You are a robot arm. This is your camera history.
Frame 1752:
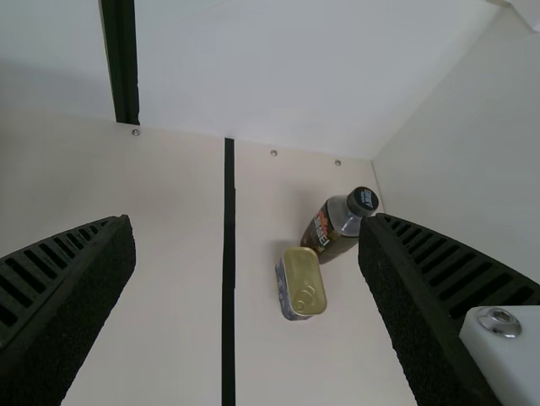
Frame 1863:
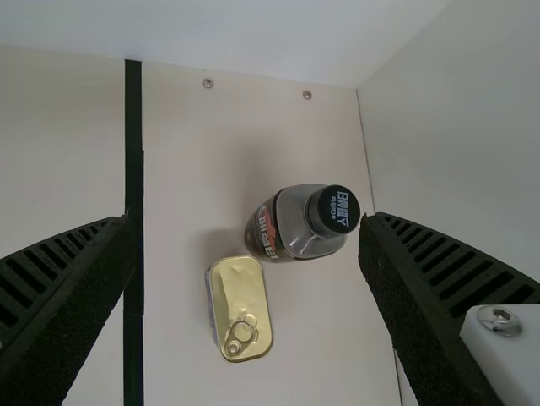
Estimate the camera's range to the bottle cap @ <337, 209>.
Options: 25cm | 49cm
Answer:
25cm
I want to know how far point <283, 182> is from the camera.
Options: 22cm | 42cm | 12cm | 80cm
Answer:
42cm
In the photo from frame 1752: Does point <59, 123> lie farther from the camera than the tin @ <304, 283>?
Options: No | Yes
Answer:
Yes
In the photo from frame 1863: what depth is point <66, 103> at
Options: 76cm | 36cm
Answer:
36cm
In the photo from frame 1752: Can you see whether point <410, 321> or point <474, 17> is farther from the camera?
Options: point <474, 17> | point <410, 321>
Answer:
point <474, 17>
